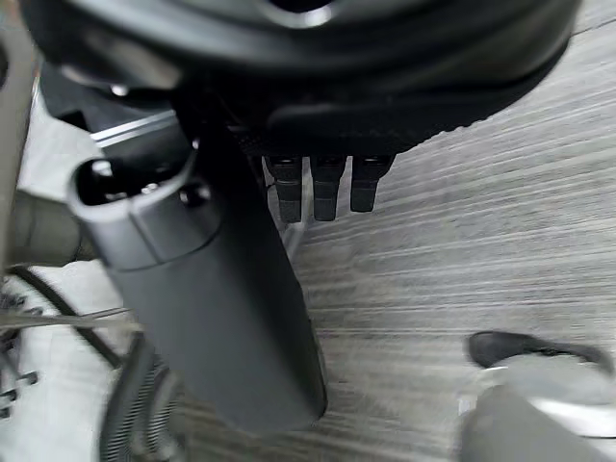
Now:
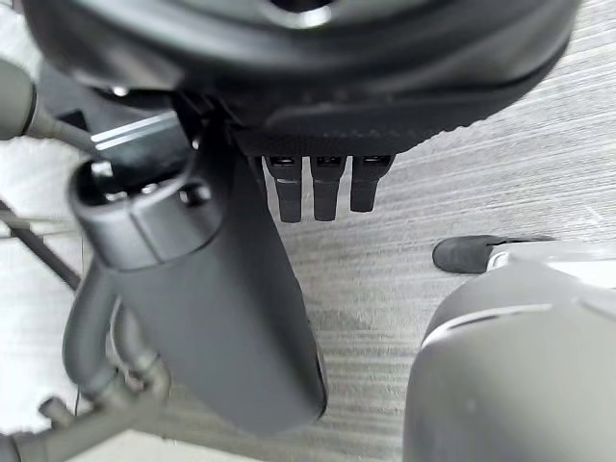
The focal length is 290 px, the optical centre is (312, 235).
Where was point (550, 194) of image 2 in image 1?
[590, 296]
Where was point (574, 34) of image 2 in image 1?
[612, 125]
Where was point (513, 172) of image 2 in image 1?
[551, 267]
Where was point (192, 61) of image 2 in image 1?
on the gripper
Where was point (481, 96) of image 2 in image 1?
on the gripper
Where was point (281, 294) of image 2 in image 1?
on the gripper
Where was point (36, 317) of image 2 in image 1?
[86, 359]
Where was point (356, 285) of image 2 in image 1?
[383, 369]
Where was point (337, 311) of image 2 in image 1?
[362, 394]
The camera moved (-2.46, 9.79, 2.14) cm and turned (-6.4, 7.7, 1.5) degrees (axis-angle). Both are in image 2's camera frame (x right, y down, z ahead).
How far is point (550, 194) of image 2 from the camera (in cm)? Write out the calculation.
Match in image 1: (590, 296)
Lens distortion: small
Corrected for the turn = (590, 296) rotated by (6.4, -7.7, -1.5) degrees = (521, 252)
Parallax in y = 252 - 194 = 58 px
Pixels from centre = 252 - 235 = 17 px
Depth = (focal length × move down - pixels from centre × move ahead) / parallax = (290 × 9.79 - 17 × 2.14) / 58 = (2839.1 - 36.38) / 58 = 2802.72 / 58 = 48.3 cm
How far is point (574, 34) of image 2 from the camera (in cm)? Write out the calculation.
Match in image 1: (612, 125)
Lens distortion: too large to triangulate
Depth by eye ≈ 48.1 cm
